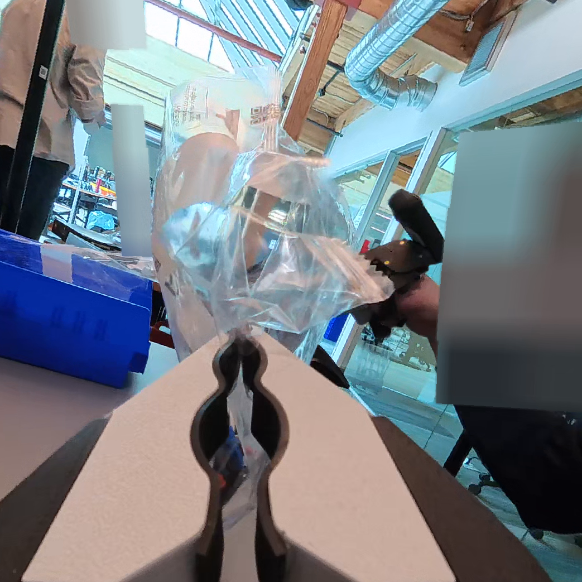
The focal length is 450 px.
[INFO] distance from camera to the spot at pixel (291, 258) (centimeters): 14
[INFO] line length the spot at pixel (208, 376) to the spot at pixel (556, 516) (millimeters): 581
